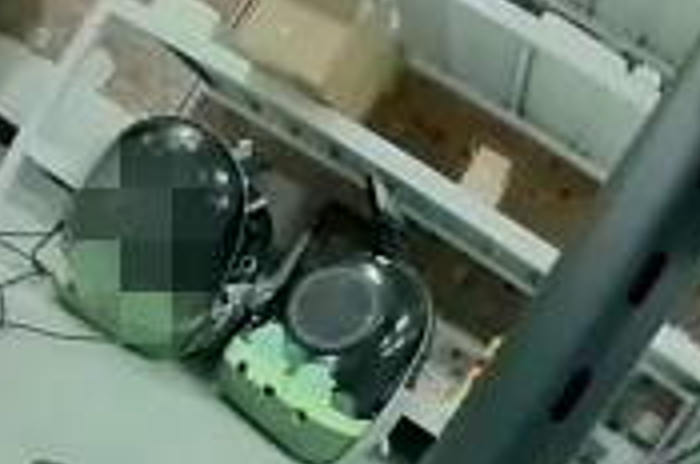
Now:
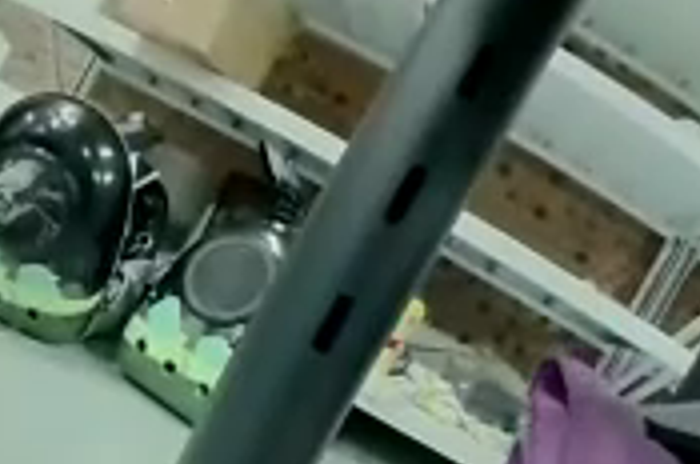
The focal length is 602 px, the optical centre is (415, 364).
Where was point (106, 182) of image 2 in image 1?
[221, 205]
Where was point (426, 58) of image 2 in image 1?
[657, 146]
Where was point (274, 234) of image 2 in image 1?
[376, 267]
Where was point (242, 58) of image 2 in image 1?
[350, 91]
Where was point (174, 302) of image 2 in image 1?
[277, 328]
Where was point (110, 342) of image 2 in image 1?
[208, 361]
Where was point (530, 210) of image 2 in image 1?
hidden
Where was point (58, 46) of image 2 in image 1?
[161, 67]
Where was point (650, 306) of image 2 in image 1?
out of view
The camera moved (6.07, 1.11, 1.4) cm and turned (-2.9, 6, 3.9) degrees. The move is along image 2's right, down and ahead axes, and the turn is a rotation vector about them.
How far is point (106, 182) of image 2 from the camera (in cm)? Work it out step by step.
In image 1: (221, 205)
Lens distortion: too large to triangulate
Depth by eye ~ 91.4 cm
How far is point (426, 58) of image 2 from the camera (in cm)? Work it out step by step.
In image 1: (657, 146)
Lens distortion: too large to triangulate
Depth by eye ~ 19.7 cm
